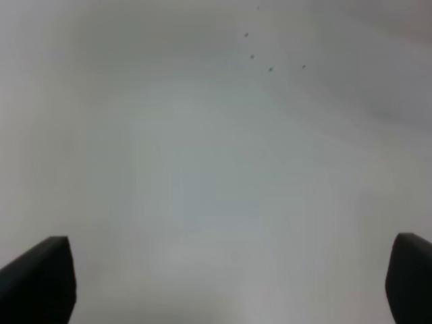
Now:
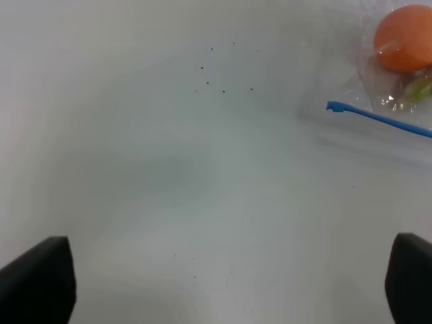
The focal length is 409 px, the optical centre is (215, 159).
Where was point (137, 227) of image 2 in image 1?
[166, 244]
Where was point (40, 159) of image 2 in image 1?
[53, 164]
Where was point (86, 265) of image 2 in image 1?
[114, 285]
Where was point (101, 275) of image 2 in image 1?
[131, 296]
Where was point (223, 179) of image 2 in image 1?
[260, 189]
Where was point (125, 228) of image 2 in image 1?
[153, 245]
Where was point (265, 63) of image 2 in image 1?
[313, 34]
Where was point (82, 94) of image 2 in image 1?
[91, 82]
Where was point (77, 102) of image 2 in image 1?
[86, 92]
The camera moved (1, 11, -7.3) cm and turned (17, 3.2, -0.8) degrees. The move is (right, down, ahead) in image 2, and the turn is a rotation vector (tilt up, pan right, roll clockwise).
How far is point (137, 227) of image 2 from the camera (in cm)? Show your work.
In image 1: (166, 244)
Lens distortion: small
Without the rotation = (166, 244) rotated by (-17, -3.2, 0.8) degrees = (133, 384)
Disparity in y = 384 - 227 = 157 px
Pixels from centre = 384 - 159 = 225 px
Depth = (focal length · move down - pixels from centre · move ahead) / disparity = (409 · 11 - 225 · (-7.3)) / 157 = (4499 - (-1642.5)) / 157 = 6141.5 / 157 = 39.1 cm
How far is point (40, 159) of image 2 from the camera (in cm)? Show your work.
In image 1: (53, 164)
Lens distortion: small
Without the rotation = (53, 164) rotated by (-17, -3.2, 0.8) degrees = (16, 289)
Disparity in y = 289 - 159 = 130 px
Pixels from centre = 289 - 159 = 130 px
Depth = (focal length · move down - pixels from centre · move ahead) / disparity = (409 · 11 - 130 · (-7.3)) / 130 = (4499 - (-949)) / 130 = 5448 / 130 = 41.9 cm
